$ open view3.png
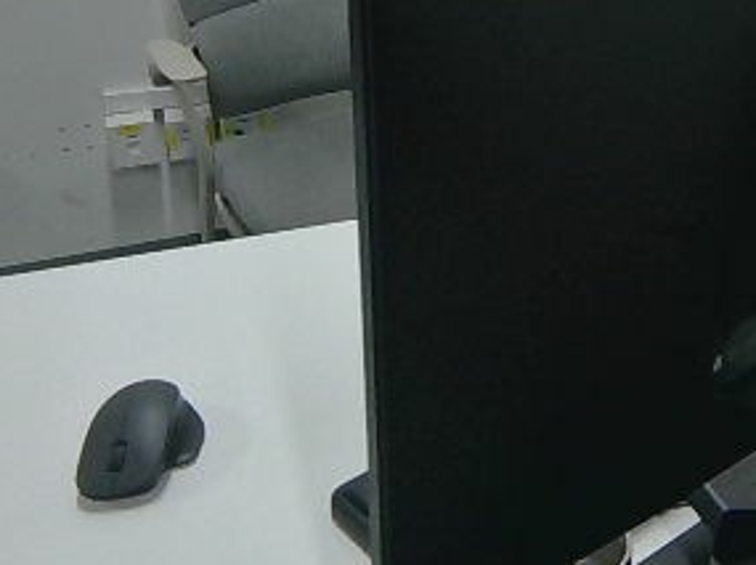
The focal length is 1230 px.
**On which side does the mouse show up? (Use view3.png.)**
Left

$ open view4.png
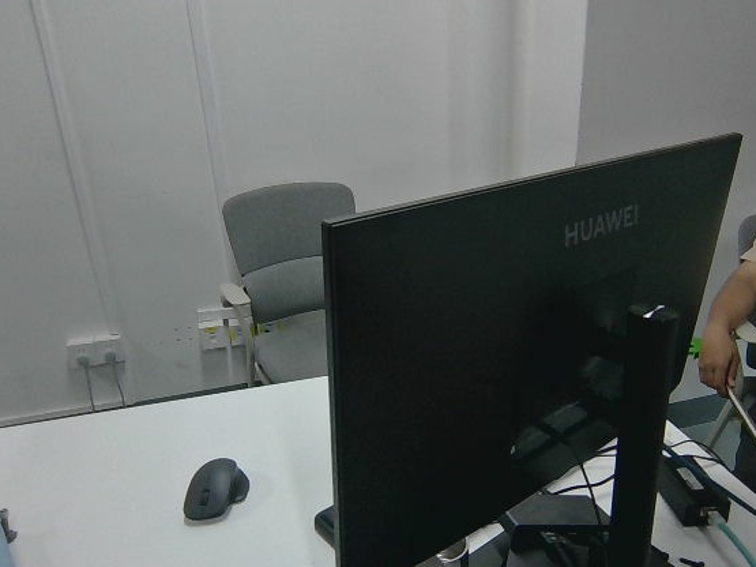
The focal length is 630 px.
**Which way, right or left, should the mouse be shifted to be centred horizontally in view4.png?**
Right

